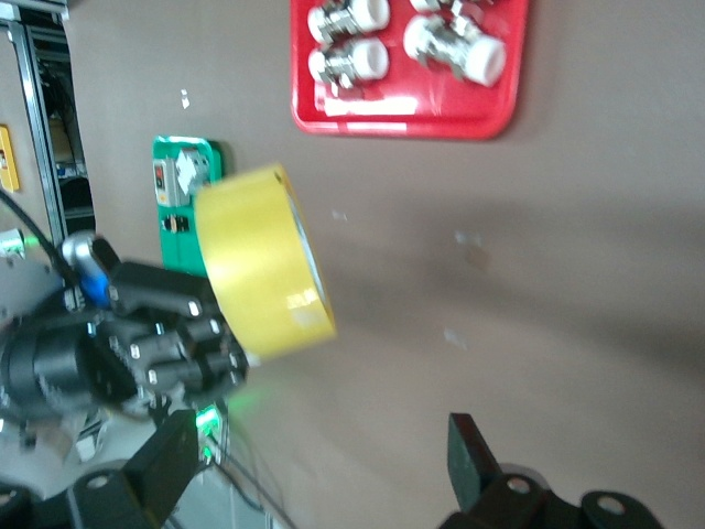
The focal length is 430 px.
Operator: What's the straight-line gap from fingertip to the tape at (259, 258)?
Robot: 11.1 centimeters.
